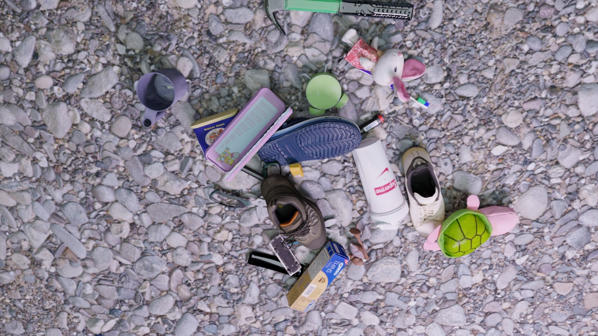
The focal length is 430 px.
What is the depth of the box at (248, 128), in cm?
94.2
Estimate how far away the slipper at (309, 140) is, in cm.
98.6
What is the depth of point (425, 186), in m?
0.98
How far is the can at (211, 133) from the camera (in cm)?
101.1
